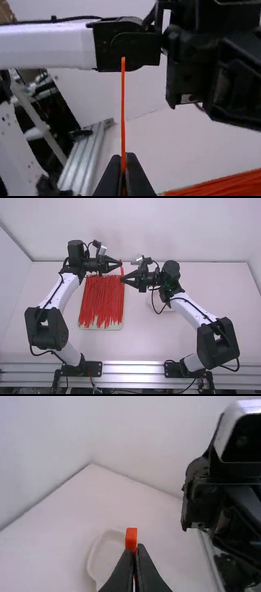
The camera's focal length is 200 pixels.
At what distance from the camera does the surface at (44, 13) appear in m?
0.692 m.
What's the distance from my viewpoint to the surface at (244, 1) in m?
0.129 m.
When you look at this photo, can you tell me which of the two, the surface at (15, 44) or the surface at (100, 0), is positioned farther away from the camera that took it?
The surface at (100, 0).
What's the z-distance of the surface at (5, 27) from the camera in m?
0.244 m.
